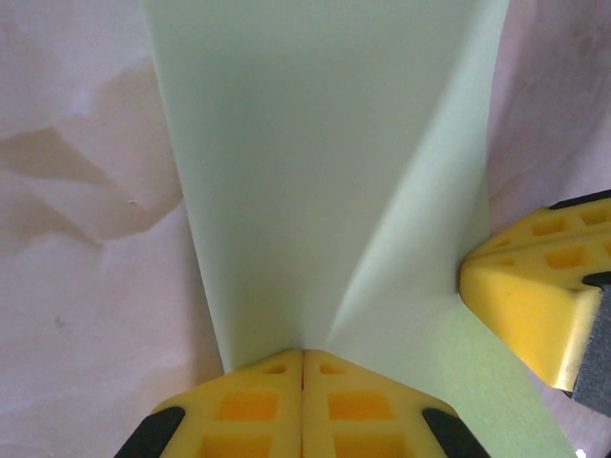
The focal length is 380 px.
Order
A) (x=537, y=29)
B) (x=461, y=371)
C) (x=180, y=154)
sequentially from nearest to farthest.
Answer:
(x=180, y=154)
(x=537, y=29)
(x=461, y=371)

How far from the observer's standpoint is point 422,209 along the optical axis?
10.5 centimetres

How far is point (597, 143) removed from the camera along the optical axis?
0.508 ft

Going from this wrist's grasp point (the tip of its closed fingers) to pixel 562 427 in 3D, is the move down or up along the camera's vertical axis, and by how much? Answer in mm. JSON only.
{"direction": "down", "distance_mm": 77}

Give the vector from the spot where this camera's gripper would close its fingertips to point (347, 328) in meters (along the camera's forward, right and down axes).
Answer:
(0.006, 0.012, -0.009)

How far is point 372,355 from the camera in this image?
0.108 m

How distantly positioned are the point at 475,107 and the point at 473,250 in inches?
1.79

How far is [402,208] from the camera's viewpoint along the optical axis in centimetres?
10.1

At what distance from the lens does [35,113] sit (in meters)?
0.055

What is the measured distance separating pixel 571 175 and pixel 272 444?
15.6 cm

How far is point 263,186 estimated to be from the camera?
0.252 feet

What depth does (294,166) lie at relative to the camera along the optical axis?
0.261ft

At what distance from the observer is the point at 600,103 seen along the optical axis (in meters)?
0.148

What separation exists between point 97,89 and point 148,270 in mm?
32

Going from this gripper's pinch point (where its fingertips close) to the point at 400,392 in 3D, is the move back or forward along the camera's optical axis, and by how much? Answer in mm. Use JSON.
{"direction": "back", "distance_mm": 24}

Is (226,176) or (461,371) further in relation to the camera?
(461,371)

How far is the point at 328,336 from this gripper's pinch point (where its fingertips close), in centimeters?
1.1

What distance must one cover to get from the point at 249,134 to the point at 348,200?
0.030 meters

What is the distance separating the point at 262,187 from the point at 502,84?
8.6 centimetres

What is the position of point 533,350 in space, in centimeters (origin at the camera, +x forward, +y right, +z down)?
(10.2, 6.5, 3.3)

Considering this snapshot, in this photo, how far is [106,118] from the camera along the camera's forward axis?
2.38 inches

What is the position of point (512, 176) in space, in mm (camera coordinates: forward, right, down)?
(126, 72, -19)

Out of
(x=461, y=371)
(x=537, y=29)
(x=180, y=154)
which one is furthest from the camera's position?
(x=461, y=371)

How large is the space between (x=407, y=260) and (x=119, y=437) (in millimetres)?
81

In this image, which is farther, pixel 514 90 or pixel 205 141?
pixel 514 90

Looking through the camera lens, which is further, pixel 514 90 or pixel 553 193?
pixel 553 193

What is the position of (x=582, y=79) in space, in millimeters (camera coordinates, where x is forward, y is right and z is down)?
(137, 105, -56)
